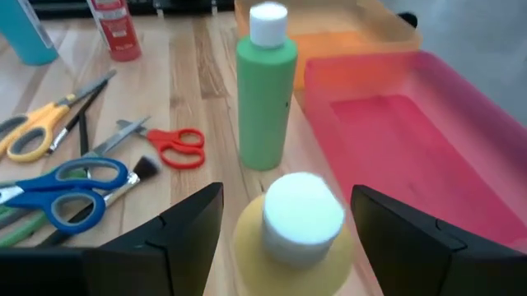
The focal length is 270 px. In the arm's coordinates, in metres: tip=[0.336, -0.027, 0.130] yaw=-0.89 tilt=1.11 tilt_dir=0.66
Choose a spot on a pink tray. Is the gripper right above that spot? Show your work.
Pink tray: pixel (420, 141)
Spot straight below the gripper: (290, 194)
Gap right in the image ≈ 0.198 m
Gap up in the image ≈ 0.181 m
Image right, in the arm's axes = (cos(yaw), sin(yaw)) = (cos(-0.89), sin(-0.89)) = (0.629, -0.777)
Image up, in the arm's axes = (-sin(yaw), cos(yaw)) = (0.777, 0.629)
Move = gap right · image right + gap up · image up = 0.198 · (0.629, -0.777) + 0.181 · (0.777, 0.629) = (0.265, -0.040) m
Goal = tip + move = (0.336, -0.027) + (0.265, -0.040) = (0.601, -0.067) m
Length of the move = √(0.265² + (-0.040)²) = 0.268 m
Lined up (within 0.02 m)? 0.268 ≥ 0.02, so no
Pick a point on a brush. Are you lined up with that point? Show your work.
Brush: pixel (146, 167)
Spot straight below the gripper: (290, 194)
Gap right in the image ≈ -0.129 m
Gap up in the image ≈ 0.116 m
Image right, in the arm's axes = (cos(yaw), sin(yaw)) = (cos(-0.89), sin(-0.89)) = (0.629, -0.777)
Image up, in the arm's axes = (-sin(yaw), cos(yaw)) = (0.777, 0.629)
Move = gap right · image right + gap up · image up = -0.129 · (0.629, -0.777) + 0.116 · (0.777, 0.629) = (0.009, 0.173) m
Goal = tip + move = (0.336, -0.027) + (0.009, 0.173) = (0.345, 0.146) m
Length of the move = √(0.009² + 0.173²) = 0.173 m
Lined up (within 0.02 m)? 0.173 ≥ 0.02, so no
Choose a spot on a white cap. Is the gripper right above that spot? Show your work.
White cap: pixel (268, 13)
Spot straight below the gripper: (290, 194)
Gap right in the image ≈ -0.009 m
Gap up in the image ≈ 0.137 m
Image right, in the arm's axes = (cos(yaw), sin(yaw)) = (cos(-0.89), sin(-0.89)) = (0.629, -0.777)
Image up, in the arm's axes = (-sin(yaw), cos(yaw)) = (0.777, 0.629)
Move = gap right · image right + gap up · image up = -0.009 · (0.629, -0.777) + 0.137 · (0.777, 0.629) = (0.101, 0.093) m
Goal = tip + move = (0.336, -0.027) + (0.101, 0.093) = (0.437, 0.066) m
Length of the move = √(0.101² + 0.093²) = 0.137 m
Lined up (within 0.02 m)? 0.137 ≥ 0.02, so no
